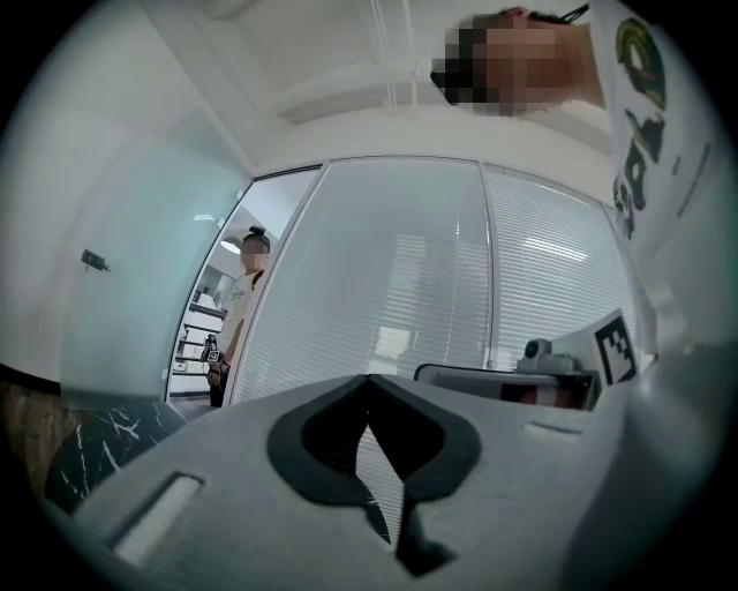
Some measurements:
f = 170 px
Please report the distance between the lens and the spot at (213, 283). Estimated at 151.4 cm.
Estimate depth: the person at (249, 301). Somewhere near 88.8 cm.
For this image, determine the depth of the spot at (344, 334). Depth: 72.1 cm.
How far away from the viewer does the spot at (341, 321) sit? 74.4 cm or so.
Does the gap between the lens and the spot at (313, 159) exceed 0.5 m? Yes
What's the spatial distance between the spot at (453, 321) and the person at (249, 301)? Estimated: 105.4 cm.
